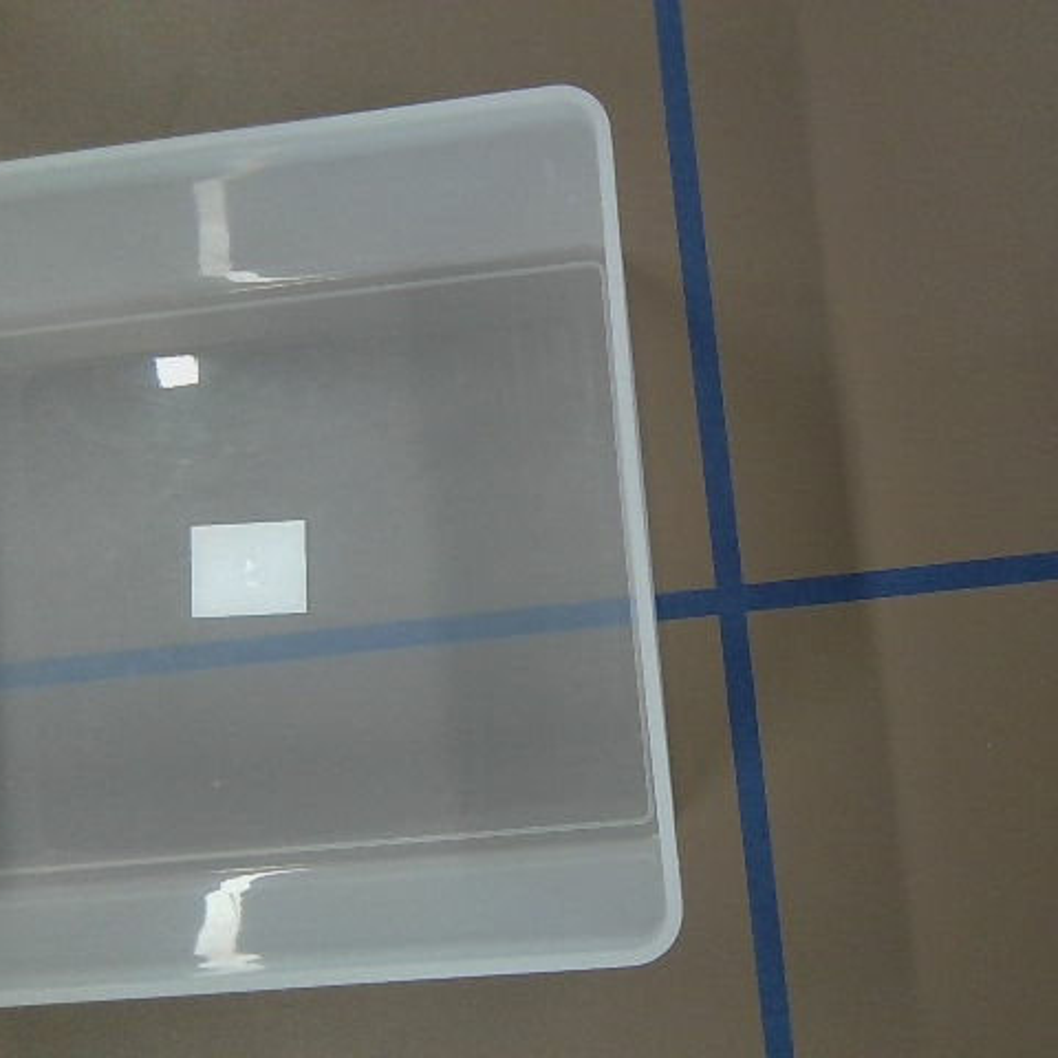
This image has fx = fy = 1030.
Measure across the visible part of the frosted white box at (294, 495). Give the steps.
Actual size ~ 23.8 cm
Edges: (271, 128), (325, 984)
Size in the image = sqrt((325 - 271)**2 + (984 - 128)**2) = 858 px
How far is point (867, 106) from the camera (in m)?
0.383
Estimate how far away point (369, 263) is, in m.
0.384
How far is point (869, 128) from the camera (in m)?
0.382
